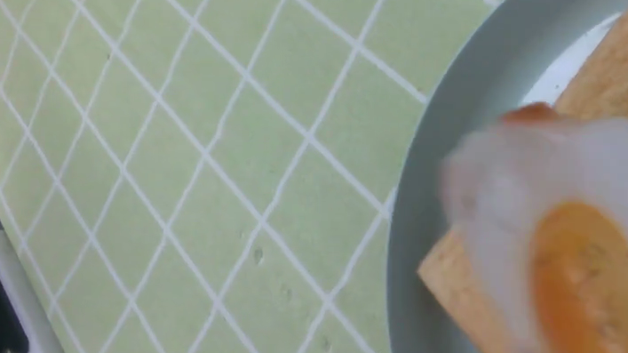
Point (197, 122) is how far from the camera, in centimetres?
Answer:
35.6 cm
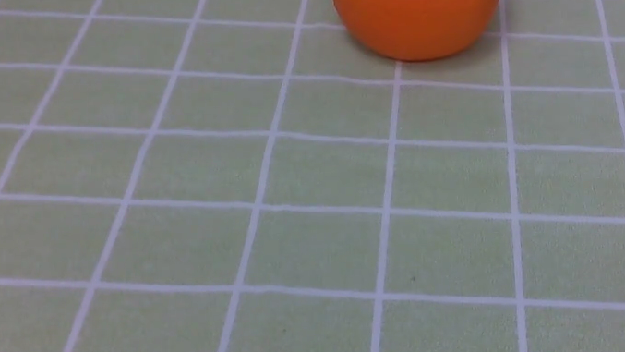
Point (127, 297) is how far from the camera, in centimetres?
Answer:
29.1 cm
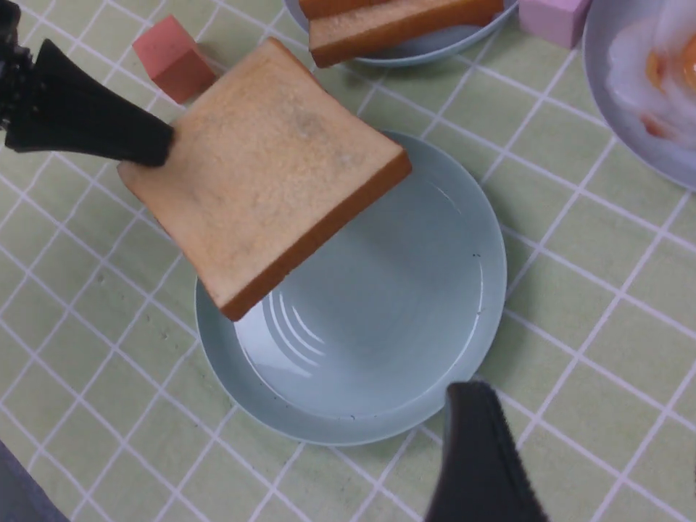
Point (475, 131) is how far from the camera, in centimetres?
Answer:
40.1 cm
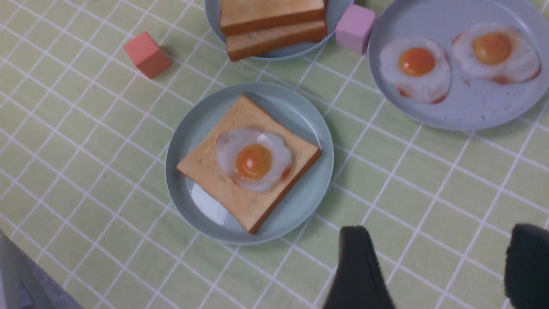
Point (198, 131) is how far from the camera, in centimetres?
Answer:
46.0 cm
